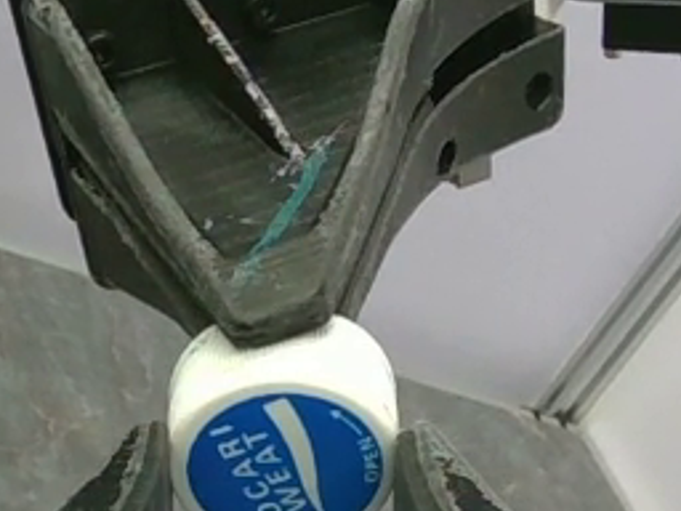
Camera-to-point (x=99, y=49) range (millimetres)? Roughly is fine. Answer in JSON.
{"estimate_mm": 190}
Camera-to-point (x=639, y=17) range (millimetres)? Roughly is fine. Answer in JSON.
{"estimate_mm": 259}
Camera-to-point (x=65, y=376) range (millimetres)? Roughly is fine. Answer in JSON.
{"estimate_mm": 688}
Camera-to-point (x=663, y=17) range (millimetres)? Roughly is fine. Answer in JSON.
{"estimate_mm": 257}
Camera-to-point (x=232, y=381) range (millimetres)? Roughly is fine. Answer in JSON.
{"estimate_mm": 136}
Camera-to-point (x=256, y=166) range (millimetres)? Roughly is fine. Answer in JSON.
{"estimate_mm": 169}
